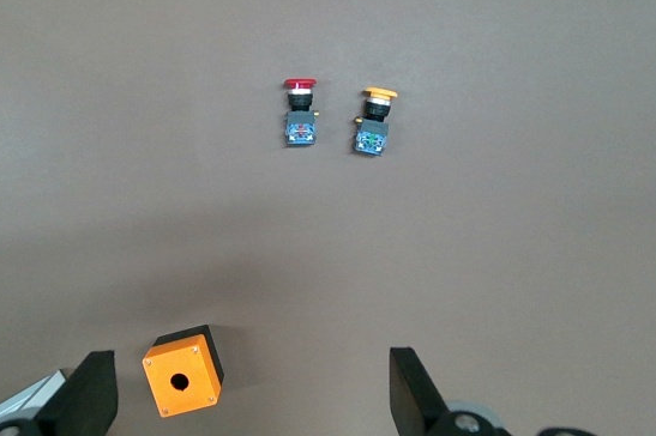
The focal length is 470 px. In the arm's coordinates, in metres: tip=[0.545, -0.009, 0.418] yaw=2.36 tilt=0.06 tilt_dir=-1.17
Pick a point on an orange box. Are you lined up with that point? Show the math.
Orange box: pixel (182, 369)
Spot straight below the gripper: (289, 204)
Error right in the image ≈ -0.124 m
Error up in the image ≈ -0.187 m
Image right, in the arm's axes = (cos(yaw), sin(yaw)) = (cos(2.36), sin(2.36)) = (-0.710, 0.704)
Image up, in the arm's axes = (-sin(yaw), cos(yaw)) = (-0.704, -0.710)
Move = error right × image right + error up × image up = -0.124 × (-0.710, 0.704) + (-0.187) × (-0.704, -0.710) = (0.220, 0.045) m
Goal = tip + move = (0.545, -0.009) + (0.220, 0.045) = (0.765, 0.036) m
Length of the move = √(0.220² + 0.045²) = 0.225 m
Lined up (within 0.02 m)? 0.225 ≥ 0.02, so no
